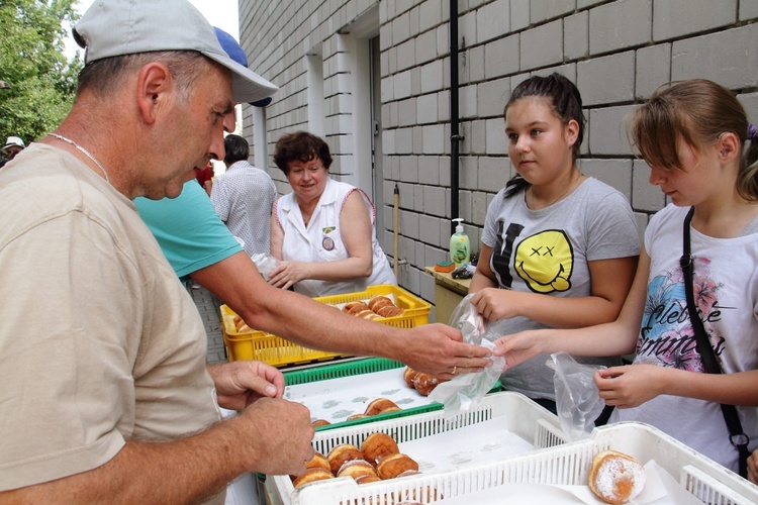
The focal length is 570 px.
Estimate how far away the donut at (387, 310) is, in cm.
301.0
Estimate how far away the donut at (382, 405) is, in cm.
214.3
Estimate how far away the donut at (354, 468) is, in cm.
159.4
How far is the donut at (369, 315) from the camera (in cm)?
298.0
